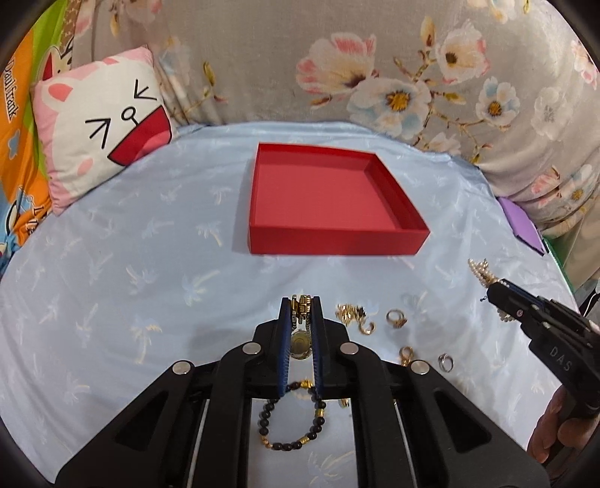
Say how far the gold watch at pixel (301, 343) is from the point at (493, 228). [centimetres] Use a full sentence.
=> Going straight from the gold watch at pixel (301, 343) to the point at (493, 228) covers 58.2 centimetres.
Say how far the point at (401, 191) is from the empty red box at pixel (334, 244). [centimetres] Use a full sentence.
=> Going straight from the point at (401, 191) to the empty red box at pixel (334, 244) covers 17.2 centimetres.
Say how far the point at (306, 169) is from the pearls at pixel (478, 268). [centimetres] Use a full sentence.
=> Going straight from the point at (306, 169) to the pearls at pixel (478, 268) covers 36.7 centimetres.
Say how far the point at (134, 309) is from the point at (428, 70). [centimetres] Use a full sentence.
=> Going straight from the point at (134, 309) to the point at (428, 70) covers 72.2 centimetres.
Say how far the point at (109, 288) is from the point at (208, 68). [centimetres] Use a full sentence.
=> Going straight from the point at (109, 288) to the point at (208, 68) covers 52.6 centimetres.
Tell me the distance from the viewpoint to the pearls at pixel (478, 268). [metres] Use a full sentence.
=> Measured from the camera, the pearls at pixel (478, 268) is 0.155 metres away.
